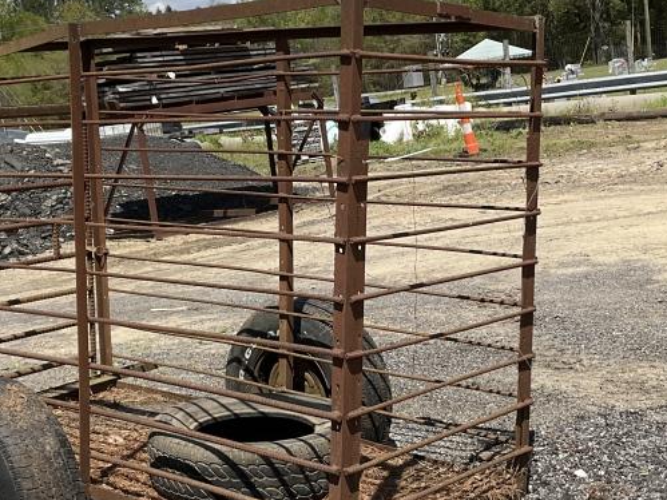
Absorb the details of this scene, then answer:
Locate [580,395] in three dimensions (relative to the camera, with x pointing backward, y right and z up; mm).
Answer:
(-6981, 1569, -921)

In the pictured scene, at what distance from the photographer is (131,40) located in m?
4.75

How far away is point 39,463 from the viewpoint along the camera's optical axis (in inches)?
167

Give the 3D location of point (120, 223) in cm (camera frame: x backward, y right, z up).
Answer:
(-467, -89, 11)

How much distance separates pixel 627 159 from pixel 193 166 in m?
11.1

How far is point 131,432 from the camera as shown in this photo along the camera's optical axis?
18.4 feet

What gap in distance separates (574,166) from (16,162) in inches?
546

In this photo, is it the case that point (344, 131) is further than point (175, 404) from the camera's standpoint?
No

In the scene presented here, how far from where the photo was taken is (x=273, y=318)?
6.16 meters

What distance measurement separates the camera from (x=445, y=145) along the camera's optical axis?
24330mm

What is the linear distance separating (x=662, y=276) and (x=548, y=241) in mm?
2985

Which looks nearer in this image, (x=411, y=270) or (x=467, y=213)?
(x=411, y=270)

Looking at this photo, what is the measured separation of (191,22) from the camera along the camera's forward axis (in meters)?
4.22

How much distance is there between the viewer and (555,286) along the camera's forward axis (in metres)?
11.2

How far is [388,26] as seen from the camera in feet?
14.8

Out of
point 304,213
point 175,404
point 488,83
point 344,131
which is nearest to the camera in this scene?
point 344,131

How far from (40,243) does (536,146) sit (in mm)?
16332

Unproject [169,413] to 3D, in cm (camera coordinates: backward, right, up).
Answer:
(-520, -77, -77)

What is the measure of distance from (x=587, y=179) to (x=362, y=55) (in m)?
15.6

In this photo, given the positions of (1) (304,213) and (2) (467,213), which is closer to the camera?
(2) (467,213)

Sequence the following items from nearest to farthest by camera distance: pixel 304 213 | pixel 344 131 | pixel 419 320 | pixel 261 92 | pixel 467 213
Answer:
pixel 344 131 → pixel 419 320 → pixel 261 92 → pixel 467 213 → pixel 304 213

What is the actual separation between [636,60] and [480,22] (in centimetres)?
6118

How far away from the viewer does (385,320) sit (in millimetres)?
10129
